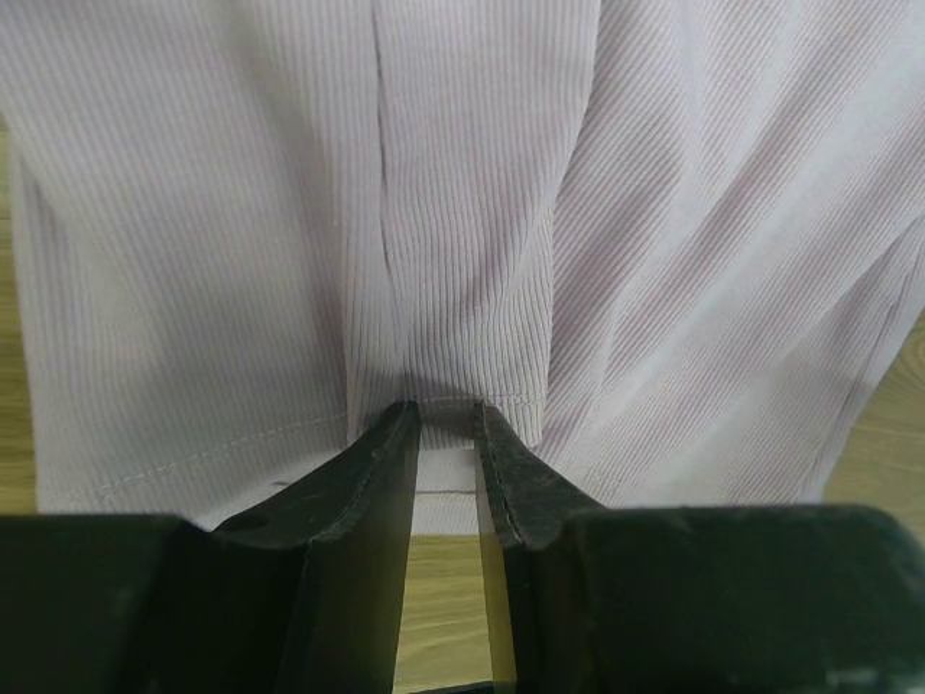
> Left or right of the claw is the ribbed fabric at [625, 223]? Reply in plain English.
Relative to the end effector, the ribbed fabric at [625, 223] falls on the right.
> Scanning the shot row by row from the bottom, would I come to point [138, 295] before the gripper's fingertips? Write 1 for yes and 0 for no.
0.
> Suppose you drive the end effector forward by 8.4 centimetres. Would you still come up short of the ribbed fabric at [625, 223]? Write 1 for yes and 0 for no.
0
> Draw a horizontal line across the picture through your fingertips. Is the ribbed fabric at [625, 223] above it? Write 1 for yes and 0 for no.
1.
